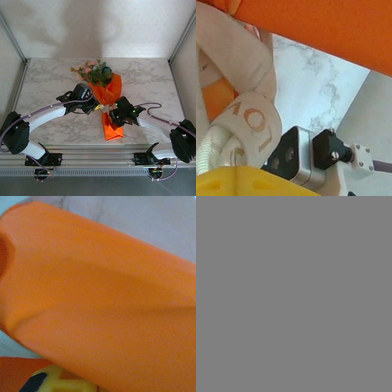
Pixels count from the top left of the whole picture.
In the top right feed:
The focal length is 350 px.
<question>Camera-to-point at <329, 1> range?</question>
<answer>The point at <329, 1> lies at roughly 5.2 in from the camera.</answer>
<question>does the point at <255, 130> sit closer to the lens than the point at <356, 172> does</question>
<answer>Yep</answer>
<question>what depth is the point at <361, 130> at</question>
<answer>The depth of the point at <361, 130> is 27.1 in.</answer>
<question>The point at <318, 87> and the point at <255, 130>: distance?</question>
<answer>The 3D distance between the point at <318, 87> and the point at <255, 130> comes to 14.3 in.</answer>
